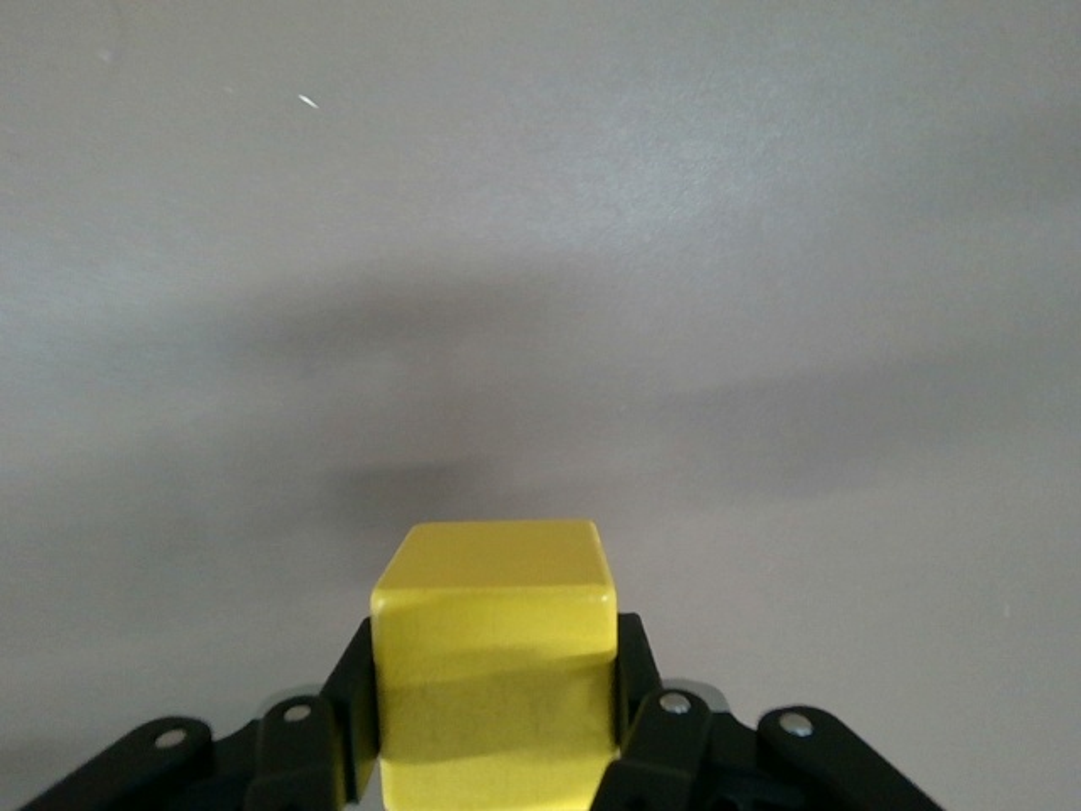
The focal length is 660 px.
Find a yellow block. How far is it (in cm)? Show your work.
Position in the image: (494, 612)
Edge pixels: (376, 668), (611, 663)
Size in the image = sqrt((611 - 376)^2 + (668 - 663)^2) = 235 px
Physical size: about 4.7 cm
Depth = focal length * physical size / size in the image = 660 * 4.7 / 235 = 13.2 cm
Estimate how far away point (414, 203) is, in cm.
25.9
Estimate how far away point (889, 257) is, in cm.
26.6
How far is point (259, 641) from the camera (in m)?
0.303
